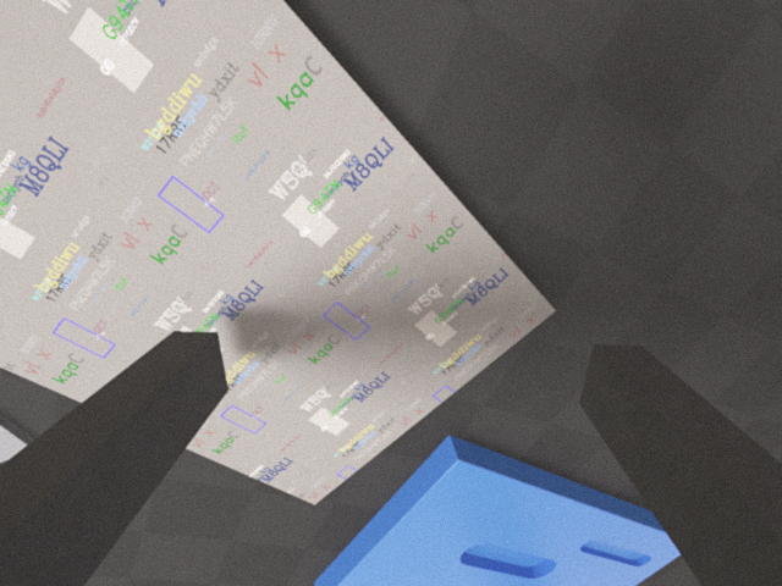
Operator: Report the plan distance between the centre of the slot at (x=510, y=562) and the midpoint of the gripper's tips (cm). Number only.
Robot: 19
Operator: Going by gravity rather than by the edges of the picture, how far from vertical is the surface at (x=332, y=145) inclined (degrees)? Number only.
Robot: 90
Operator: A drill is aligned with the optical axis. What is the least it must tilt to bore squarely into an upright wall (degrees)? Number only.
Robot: 61
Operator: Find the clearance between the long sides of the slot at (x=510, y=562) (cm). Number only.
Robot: 2
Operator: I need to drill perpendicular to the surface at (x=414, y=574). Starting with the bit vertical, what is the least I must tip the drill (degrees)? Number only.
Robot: 0
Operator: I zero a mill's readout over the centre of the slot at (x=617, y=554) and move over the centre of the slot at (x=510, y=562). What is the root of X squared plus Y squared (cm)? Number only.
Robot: 8
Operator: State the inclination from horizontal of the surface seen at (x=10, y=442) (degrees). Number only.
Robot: 1
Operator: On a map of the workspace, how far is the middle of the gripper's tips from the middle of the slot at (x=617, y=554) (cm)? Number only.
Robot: 24
